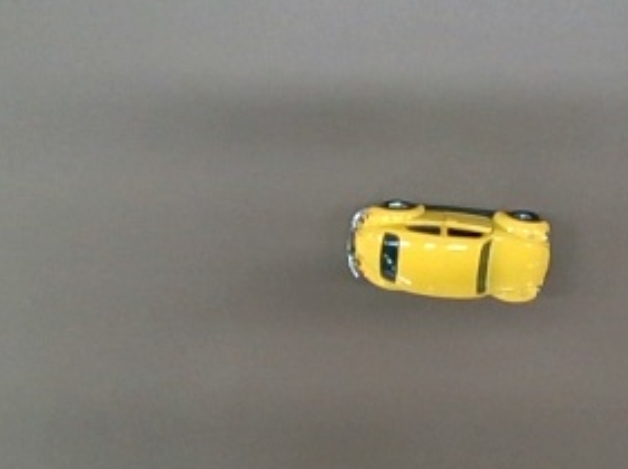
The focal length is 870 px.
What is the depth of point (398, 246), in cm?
45.2
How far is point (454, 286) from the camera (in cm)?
45.4
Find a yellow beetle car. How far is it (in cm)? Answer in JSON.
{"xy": [452, 251], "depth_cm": 44.9}
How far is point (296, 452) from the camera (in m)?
0.519
